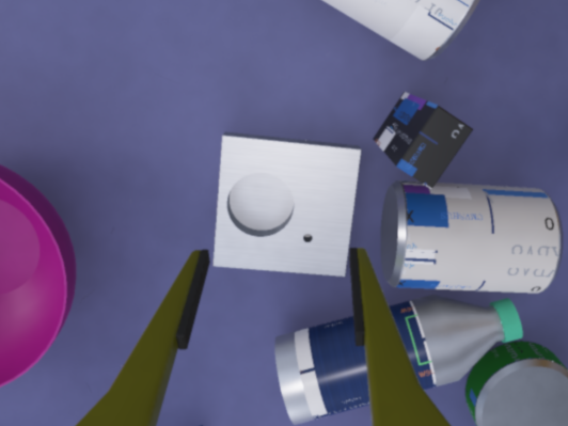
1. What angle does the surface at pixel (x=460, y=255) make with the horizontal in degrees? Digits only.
1
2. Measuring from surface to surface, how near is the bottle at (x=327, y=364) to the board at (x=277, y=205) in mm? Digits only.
30
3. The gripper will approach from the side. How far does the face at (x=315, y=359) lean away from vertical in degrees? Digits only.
44
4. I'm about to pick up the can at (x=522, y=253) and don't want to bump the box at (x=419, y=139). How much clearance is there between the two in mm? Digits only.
11
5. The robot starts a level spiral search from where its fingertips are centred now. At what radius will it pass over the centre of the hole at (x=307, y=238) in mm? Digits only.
88
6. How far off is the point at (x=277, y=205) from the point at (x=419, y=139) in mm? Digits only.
145
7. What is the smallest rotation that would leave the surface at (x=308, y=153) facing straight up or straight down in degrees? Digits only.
0
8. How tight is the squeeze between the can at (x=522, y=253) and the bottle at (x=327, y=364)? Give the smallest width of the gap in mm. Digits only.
12
